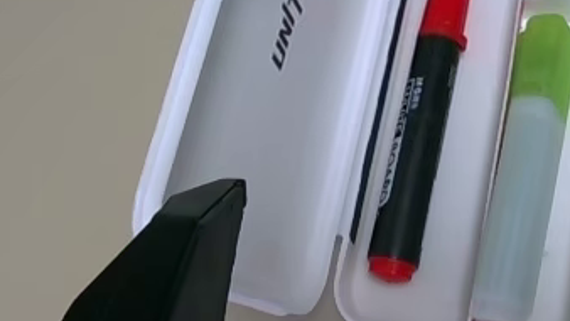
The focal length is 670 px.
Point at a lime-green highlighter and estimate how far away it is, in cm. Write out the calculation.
Pixel: (547, 48)
Edge pixels: (498, 165), (558, 176)
Span in the image = sqrt((558 - 498)**2 + (176 - 165)**2) = 61 px
Physical span ~ 2.1 cm
Depth = focal length * physical span / span in the image = 670 * 2.1 / 61 = 23.1 cm
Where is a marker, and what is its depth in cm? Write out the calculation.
Pixel: (442, 43)
Edge pixels: (397, 121), (445, 131)
Span in the image = sqrt((445 - 397)**2 + (131 - 121)**2) = 49 px
Physical span ~ 1.8 cm
Depth = focal length * physical span / span in the image = 670 * 1.8 / 49 = 24.6 cm
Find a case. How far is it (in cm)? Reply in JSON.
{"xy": [295, 51], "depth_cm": 21.8}
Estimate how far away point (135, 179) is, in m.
0.275
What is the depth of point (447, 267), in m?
0.234
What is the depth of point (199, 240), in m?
0.099
